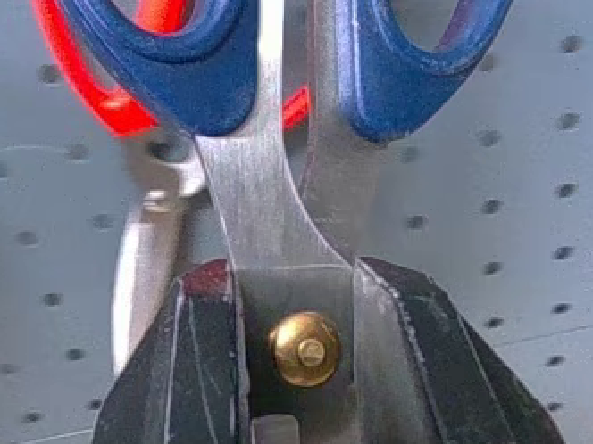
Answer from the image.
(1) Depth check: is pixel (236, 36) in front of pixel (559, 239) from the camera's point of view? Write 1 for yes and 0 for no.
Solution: 1
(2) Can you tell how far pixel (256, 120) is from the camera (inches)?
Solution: 3.5 in.
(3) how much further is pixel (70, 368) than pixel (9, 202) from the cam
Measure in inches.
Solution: 1.4 in.
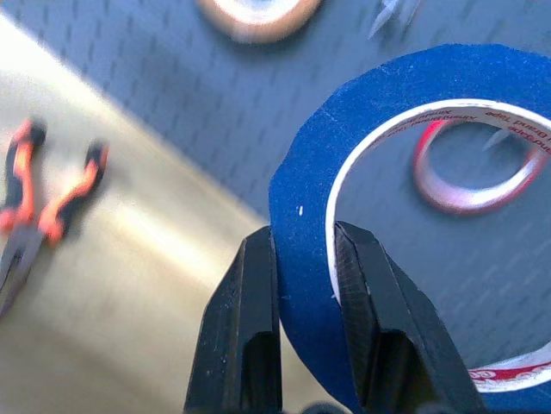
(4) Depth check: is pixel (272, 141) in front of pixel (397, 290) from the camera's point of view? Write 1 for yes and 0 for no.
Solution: 0
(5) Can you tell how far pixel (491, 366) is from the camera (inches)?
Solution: 3.8 in.
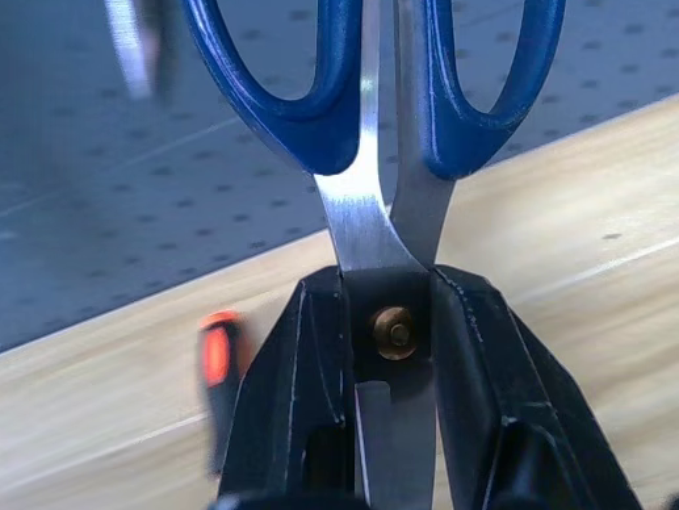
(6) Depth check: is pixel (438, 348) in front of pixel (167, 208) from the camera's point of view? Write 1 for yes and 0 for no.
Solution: 1
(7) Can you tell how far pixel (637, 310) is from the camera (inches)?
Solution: 9.1 in.
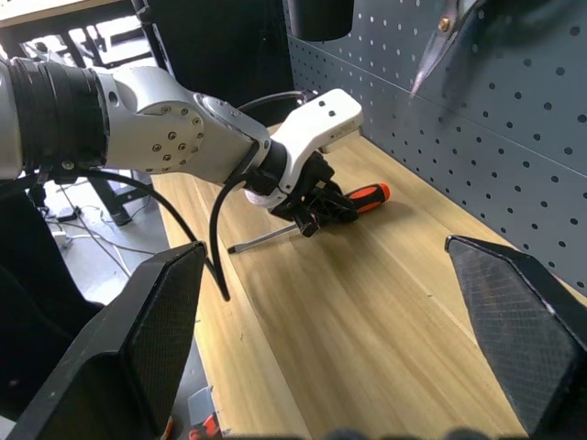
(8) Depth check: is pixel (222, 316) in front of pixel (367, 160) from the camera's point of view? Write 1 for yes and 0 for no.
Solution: 1
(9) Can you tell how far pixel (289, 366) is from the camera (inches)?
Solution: 11.0 in.
